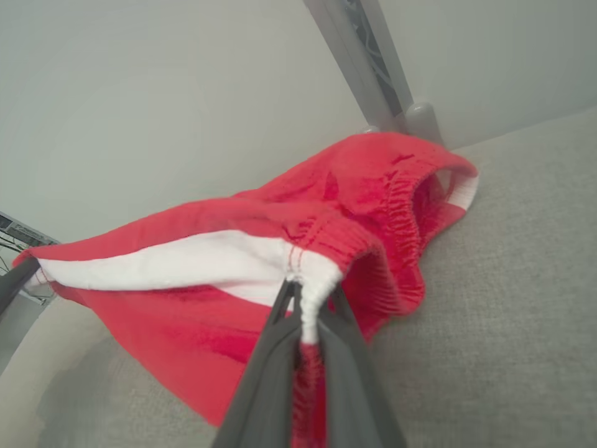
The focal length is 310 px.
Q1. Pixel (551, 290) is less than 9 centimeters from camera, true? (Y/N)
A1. N

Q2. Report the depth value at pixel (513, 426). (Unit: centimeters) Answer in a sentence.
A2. Pixel (513, 426) is at a depth of 11.6 centimeters.

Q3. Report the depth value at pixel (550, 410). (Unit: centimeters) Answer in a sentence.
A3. Pixel (550, 410) sits 11.3 centimeters from the camera.

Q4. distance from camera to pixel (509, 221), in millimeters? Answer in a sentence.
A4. The camera sees pixel (509, 221) at a depth of 177 millimeters.

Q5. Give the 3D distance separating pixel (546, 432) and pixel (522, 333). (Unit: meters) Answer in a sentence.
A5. Pixel (546, 432) and pixel (522, 333) are 0.040 meters apart.

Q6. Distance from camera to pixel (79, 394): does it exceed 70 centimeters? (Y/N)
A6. N

